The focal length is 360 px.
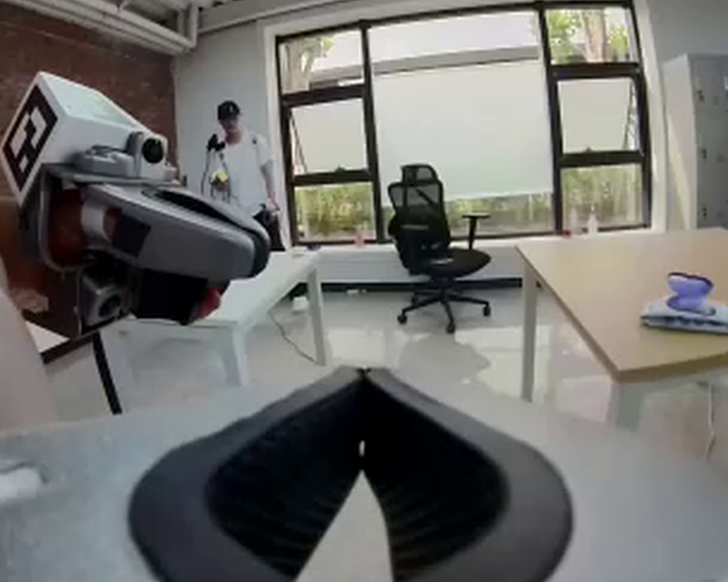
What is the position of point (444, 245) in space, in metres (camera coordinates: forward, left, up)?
(2.933, -0.663, 0.359)

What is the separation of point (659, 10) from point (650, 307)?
3.43 meters

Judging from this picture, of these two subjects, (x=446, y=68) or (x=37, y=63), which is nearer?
(x=37, y=63)

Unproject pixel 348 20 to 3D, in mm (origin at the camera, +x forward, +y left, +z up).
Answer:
(2811, 154, 2575)

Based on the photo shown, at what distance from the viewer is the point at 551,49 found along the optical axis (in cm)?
261.4

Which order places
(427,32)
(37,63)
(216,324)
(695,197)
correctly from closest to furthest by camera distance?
(216,324)
(37,63)
(695,197)
(427,32)

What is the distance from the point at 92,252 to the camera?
0.18 metres

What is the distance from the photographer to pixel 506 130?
2985 millimetres

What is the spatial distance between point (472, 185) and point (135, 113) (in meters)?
3.33

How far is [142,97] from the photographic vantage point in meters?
2.78

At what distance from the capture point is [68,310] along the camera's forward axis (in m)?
0.18

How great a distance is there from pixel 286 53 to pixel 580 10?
3.04 metres

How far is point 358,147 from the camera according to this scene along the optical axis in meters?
3.34

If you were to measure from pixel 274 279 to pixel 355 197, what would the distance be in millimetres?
2331

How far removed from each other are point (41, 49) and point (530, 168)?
4285 millimetres

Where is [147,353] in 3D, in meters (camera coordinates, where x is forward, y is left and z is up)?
(2.485, 1.563, -0.520)

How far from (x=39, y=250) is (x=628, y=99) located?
13.307 ft

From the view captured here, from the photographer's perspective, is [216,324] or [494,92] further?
[494,92]

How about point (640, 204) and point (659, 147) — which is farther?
point (640, 204)

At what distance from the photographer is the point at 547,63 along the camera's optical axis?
2657mm

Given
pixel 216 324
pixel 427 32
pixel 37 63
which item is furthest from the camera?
pixel 427 32

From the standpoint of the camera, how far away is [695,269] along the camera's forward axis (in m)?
0.93

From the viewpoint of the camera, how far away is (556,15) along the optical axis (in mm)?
2479
